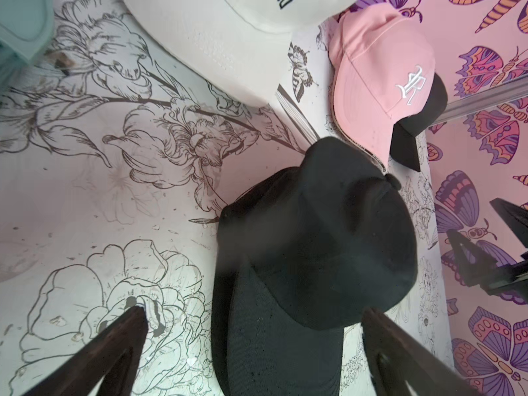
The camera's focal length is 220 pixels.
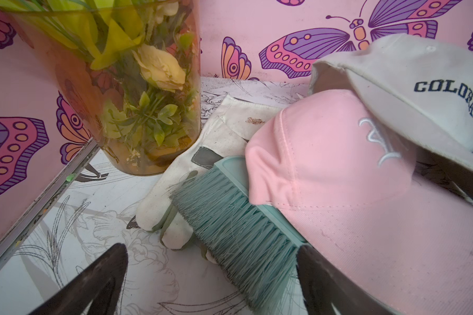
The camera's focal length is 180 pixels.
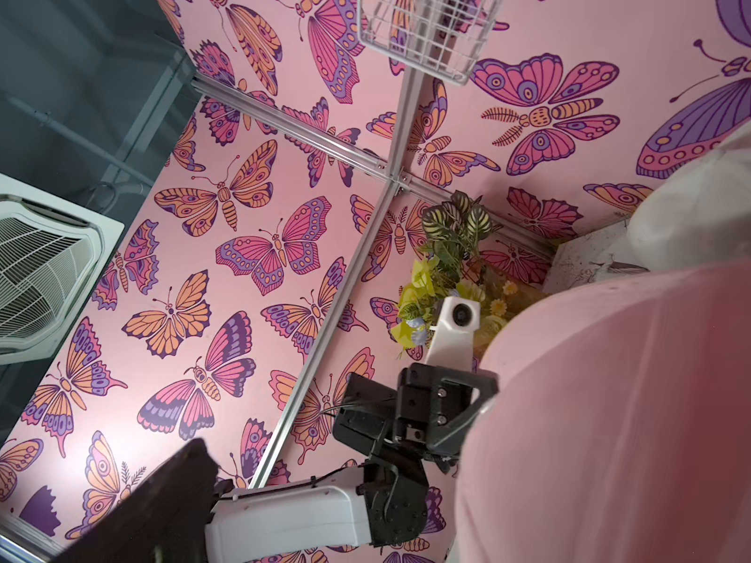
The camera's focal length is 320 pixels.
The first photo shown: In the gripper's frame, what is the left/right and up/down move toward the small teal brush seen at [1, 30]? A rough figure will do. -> 5 in to the left and 4 in up in the gripper's own frame.
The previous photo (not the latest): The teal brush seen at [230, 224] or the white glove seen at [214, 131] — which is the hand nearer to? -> The teal brush — that one's closer.
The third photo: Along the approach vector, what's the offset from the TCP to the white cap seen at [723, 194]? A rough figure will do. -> That'd be 7 in.
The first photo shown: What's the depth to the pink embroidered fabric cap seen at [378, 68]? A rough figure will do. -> Roughly 13 in.
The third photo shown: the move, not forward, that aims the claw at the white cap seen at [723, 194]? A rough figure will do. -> Correction is 10 in to the right and 1 in up.
